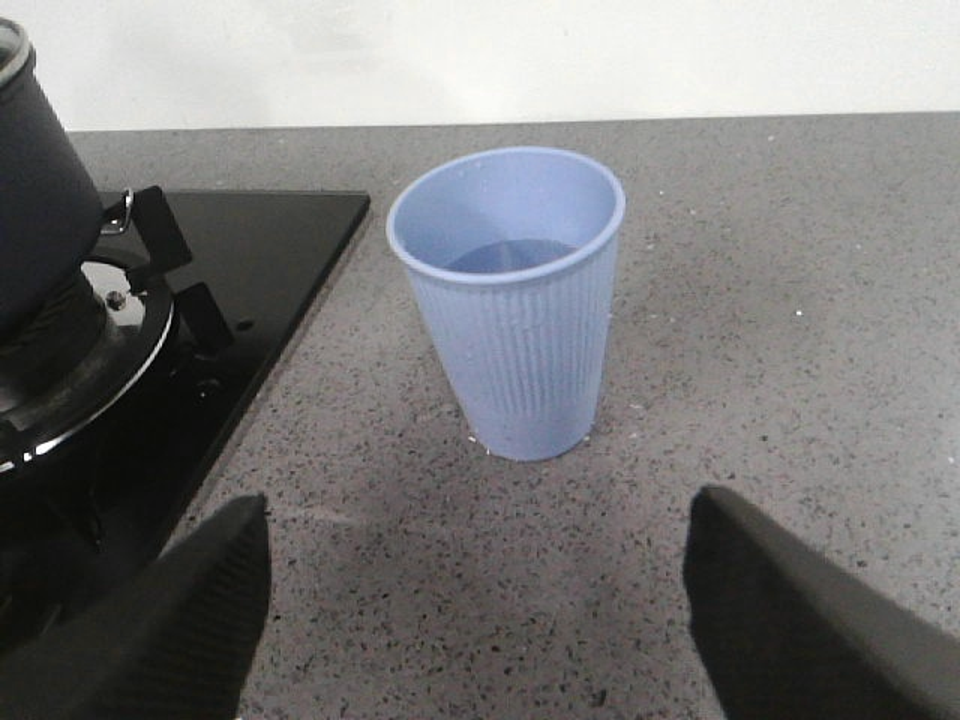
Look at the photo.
### How long is the light blue ribbed cup in actual size in cm?
11.6 centimetres.

### Determine whether the light blue ribbed cup is wider than 5 centimetres.
Yes.

